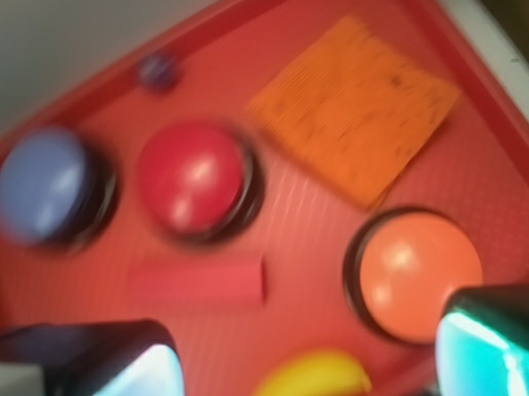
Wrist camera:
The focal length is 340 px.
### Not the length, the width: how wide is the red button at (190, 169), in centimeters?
7.0

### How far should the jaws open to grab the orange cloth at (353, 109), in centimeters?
10.2

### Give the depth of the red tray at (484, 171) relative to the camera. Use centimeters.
24.0

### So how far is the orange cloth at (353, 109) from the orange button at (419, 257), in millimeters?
105

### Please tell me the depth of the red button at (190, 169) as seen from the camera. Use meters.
0.209

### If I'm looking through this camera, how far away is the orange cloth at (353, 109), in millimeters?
226

